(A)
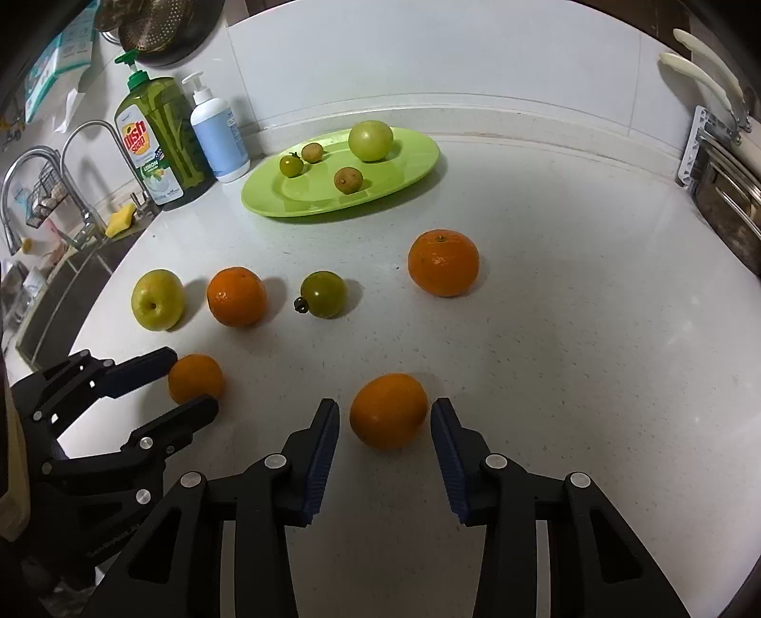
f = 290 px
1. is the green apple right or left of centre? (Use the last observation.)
left
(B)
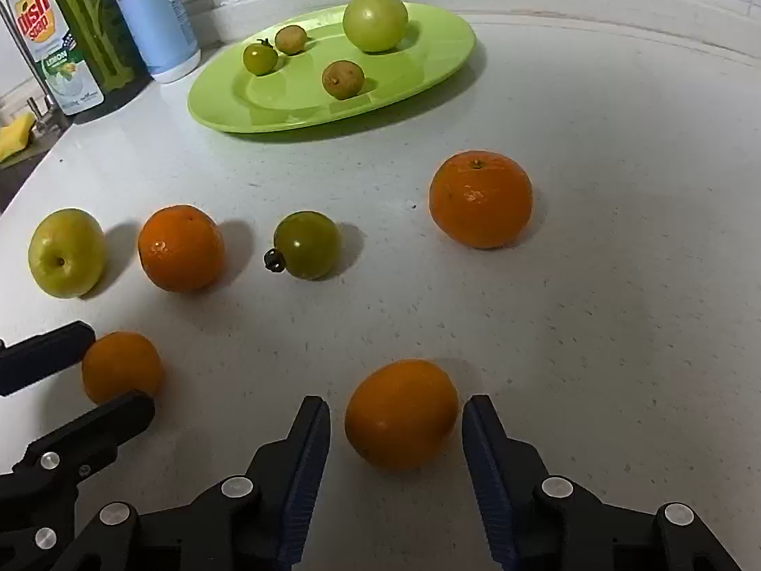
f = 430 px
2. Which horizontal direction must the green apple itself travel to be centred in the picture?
right
